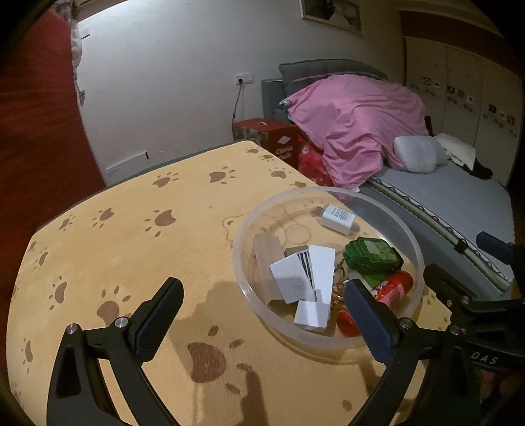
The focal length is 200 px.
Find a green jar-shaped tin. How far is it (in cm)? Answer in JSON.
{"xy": [374, 256], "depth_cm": 18.5}
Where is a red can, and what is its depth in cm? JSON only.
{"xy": [394, 287], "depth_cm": 16.3}
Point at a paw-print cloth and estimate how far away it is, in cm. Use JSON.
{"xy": [115, 236], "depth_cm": 28.6}
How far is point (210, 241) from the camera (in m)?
0.271
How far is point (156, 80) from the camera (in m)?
1.106
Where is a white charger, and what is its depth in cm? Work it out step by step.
Pixel: (338, 218)
Opposite edges: (332, 230), (341, 208)
Apparent size = √((341 − 332)² + (230 − 208)²) = 24 px
Actual size ≈ 3.3 cm
Depth = focal length × actual size ÷ apparent size = 200 × 3.3 ÷ 24 = 27.5 cm
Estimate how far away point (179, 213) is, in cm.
31.8
